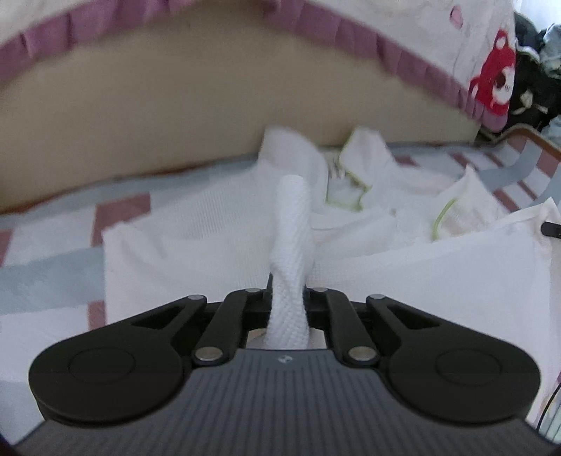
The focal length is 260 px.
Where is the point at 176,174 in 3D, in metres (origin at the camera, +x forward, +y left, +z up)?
(0.319, 0.141, 0.068)

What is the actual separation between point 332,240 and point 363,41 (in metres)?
0.279

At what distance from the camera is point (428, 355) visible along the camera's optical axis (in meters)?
0.055

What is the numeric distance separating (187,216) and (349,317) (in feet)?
0.729

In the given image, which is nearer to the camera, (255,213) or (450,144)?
(255,213)

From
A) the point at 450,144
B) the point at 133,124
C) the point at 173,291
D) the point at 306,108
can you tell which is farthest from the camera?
the point at 450,144

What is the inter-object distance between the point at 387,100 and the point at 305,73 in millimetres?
165

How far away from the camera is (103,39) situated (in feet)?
0.550

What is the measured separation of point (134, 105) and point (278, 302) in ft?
0.888

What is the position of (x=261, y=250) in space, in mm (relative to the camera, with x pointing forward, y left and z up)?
(233, 21, -21)

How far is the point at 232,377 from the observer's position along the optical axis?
0.173ft

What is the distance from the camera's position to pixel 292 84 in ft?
0.995

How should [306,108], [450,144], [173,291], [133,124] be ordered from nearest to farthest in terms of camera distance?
1. [173,291]
2. [133,124]
3. [306,108]
4. [450,144]

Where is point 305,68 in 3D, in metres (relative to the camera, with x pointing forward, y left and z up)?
(0.293, -0.027, 0.202)

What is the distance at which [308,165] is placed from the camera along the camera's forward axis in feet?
1.017

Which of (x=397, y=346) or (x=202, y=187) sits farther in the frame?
(x=202, y=187)

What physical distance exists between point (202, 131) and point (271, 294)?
0.260 metres

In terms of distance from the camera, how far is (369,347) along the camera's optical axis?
0.210 ft

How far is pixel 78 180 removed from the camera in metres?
0.261

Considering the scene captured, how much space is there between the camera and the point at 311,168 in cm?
30.9

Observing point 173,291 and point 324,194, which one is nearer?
point 173,291

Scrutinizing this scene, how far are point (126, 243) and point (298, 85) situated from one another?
0.907 feet

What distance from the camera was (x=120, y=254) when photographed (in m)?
0.214
